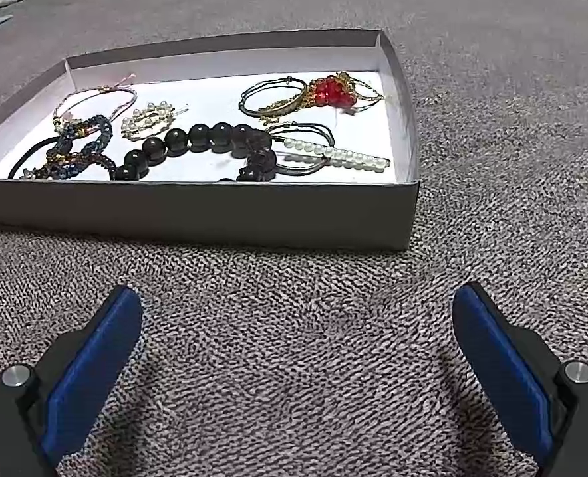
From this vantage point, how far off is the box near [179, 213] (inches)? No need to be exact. 7 in from the camera.
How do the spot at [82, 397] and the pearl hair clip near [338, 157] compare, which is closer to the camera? The spot at [82, 397].
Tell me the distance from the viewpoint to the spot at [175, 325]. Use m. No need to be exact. Somewhere near 0.15 m.
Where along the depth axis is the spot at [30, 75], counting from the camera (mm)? Estimated at 376 mm.
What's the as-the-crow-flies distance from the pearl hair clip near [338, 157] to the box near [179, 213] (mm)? Around 94 mm.
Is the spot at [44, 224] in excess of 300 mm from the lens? No
